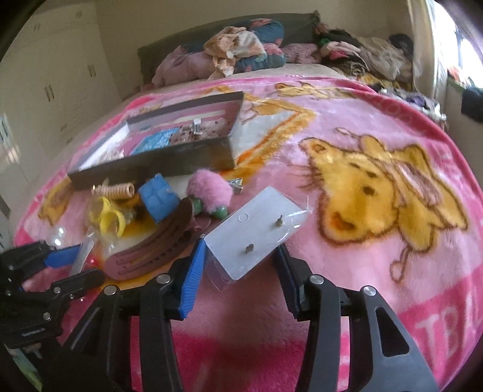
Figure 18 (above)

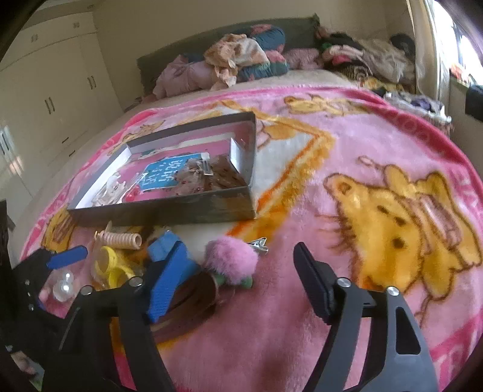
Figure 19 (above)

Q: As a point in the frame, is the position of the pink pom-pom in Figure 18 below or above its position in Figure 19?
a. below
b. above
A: b.
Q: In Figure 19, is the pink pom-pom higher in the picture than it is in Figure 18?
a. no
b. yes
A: a.
